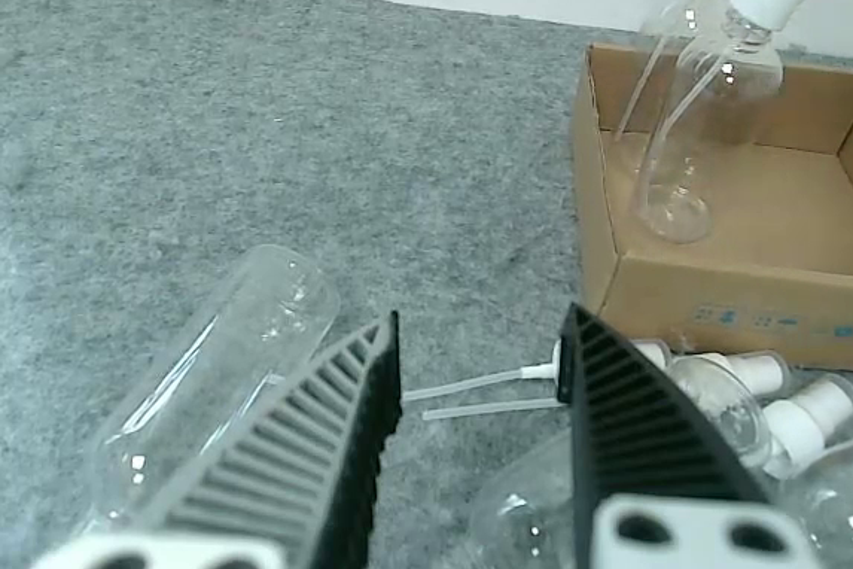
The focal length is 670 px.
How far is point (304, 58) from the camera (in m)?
0.401
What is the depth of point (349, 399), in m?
0.100
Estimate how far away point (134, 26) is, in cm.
41.1
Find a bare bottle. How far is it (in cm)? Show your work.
Pixel: (224, 361)
Opposite edges: (88, 509), (315, 264)
Size in pixels = √((315 - 88)² + (509 - 264)²) = 334 px
Physical size ≈ 11.7 cm
Depth = focal length · physical size / size in pixels = 670 · 11.7 / 334 = 23.5 cm
